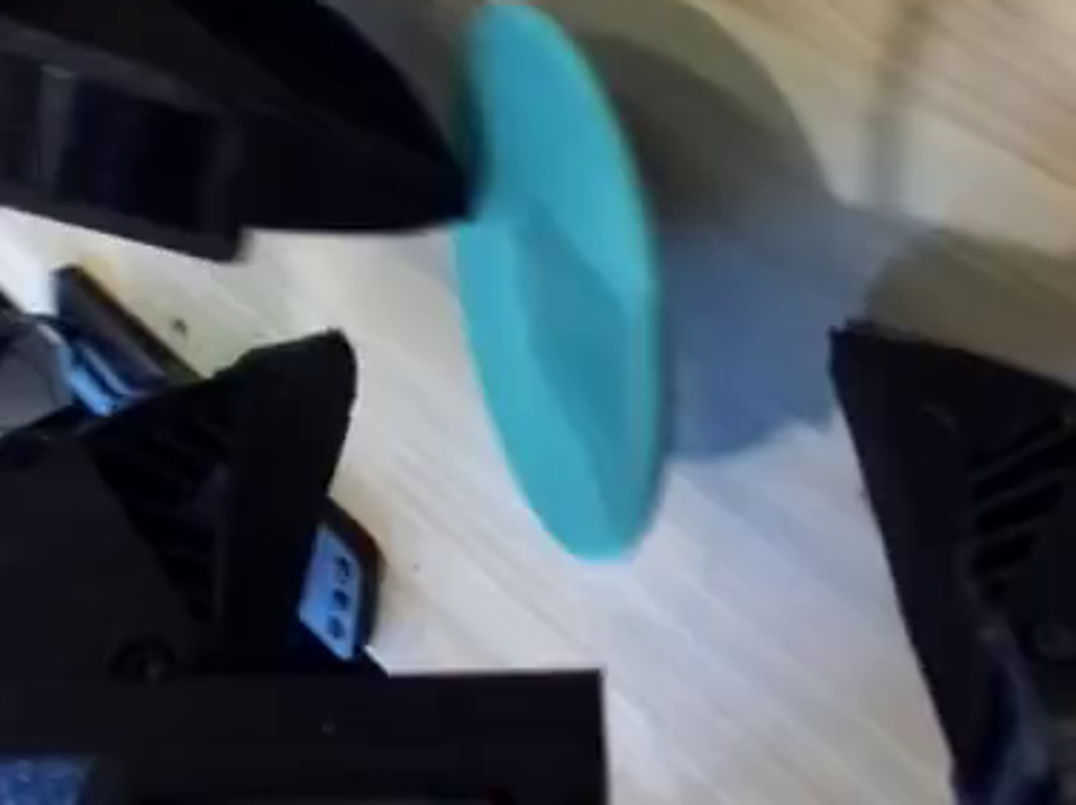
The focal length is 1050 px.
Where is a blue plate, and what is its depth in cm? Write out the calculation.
Pixel: (552, 246)
Edges: (516, 3), (599, 556)
Size in the image = sqrt((599 - 516)**2 + (556 - 3)**2) = 559 px
Real size ~ 11.0 cm
Distance from the camera = focal length * real size / size in the image = 1050 * 11.0 / 559 = 20.7 cm
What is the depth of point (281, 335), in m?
0.359
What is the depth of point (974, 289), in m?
0.188
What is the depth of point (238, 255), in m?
0.204
